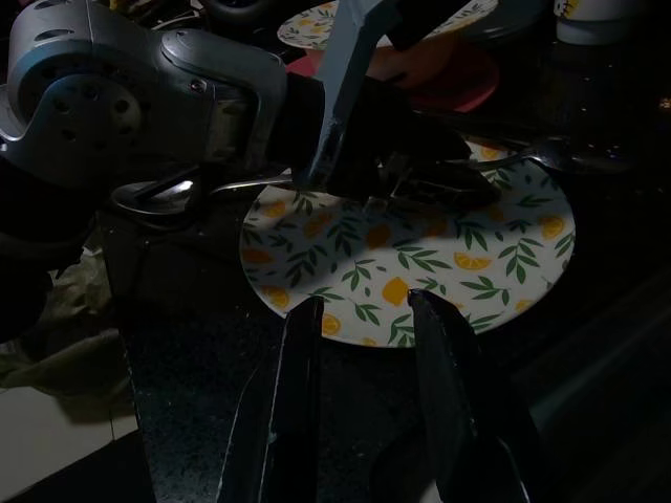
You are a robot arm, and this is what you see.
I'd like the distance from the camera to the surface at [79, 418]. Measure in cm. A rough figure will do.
101 centimeters
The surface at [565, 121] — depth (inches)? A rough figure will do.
13 inches
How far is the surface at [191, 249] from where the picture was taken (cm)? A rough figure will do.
28 centimeters
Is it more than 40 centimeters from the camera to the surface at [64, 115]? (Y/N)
N
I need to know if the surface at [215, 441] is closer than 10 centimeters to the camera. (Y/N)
N
